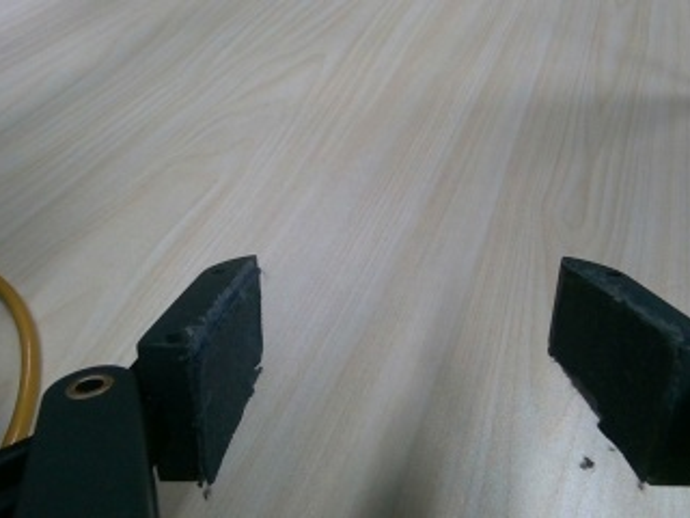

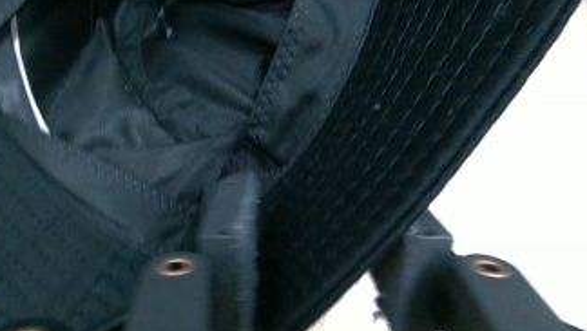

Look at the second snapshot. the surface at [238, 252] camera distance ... 7.4cm
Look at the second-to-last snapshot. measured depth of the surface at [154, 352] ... 7.0cm
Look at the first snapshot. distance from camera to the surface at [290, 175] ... 22.5cm
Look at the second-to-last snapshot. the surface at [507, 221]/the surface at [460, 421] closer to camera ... the surface at [460, 421]
